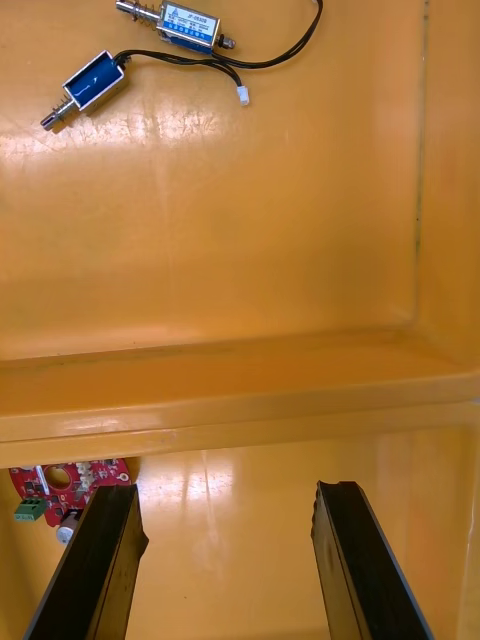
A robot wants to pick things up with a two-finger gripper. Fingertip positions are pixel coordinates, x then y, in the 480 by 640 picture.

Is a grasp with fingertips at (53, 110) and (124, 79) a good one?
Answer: No

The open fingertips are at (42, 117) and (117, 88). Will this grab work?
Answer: No

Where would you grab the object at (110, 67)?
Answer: [[69, 59], [115, 123]]

